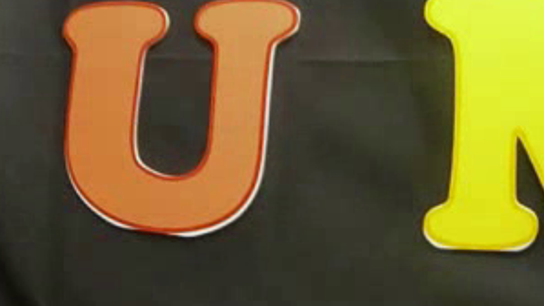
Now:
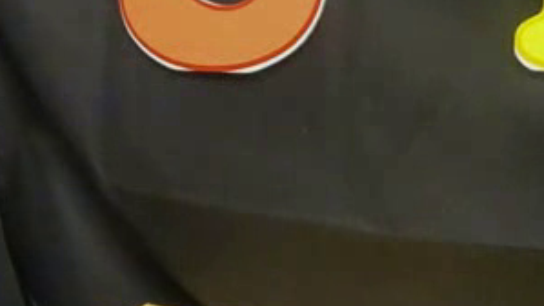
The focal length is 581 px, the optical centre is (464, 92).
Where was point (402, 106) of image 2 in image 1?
[326, 273]
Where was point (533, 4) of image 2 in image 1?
[440, 195]
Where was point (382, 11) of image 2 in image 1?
[310, 194]
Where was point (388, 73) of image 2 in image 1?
[314, 246]
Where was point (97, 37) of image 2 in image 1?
[41, 186]
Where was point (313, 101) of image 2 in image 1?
[248, 264]
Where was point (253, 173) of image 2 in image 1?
out of view
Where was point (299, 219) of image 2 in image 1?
out of view
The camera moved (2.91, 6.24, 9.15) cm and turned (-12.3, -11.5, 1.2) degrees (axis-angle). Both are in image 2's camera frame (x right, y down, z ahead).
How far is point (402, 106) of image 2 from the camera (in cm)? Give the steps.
Match in image 1: (326, 273)
Lens distortion: too large to triangulate
Estimated depth ~ 43.5 cm
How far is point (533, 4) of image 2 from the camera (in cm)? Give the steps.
Match in image 1: (440, 195)
Lens distortion: too large to triangulate
Estimated depth ~ 40.3 cm
